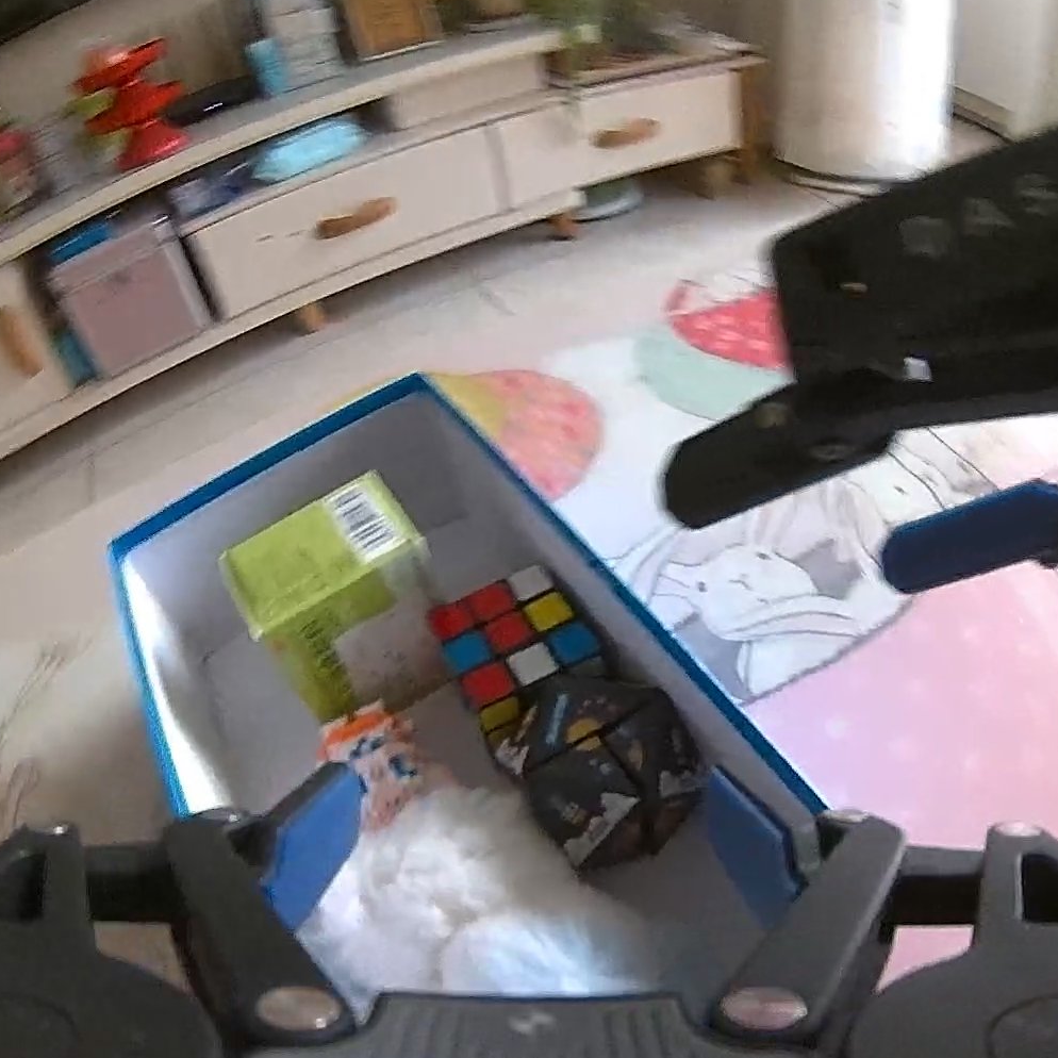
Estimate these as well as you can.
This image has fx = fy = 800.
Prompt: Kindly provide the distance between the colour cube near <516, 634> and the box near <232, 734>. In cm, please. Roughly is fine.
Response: about 16 cm

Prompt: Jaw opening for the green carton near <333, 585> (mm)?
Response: about 76 mm

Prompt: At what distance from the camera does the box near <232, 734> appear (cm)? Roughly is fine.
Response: about 37 cm

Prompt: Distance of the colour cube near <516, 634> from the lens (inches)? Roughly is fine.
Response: about 13 in

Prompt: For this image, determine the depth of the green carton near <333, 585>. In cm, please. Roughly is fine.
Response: about 33 cm

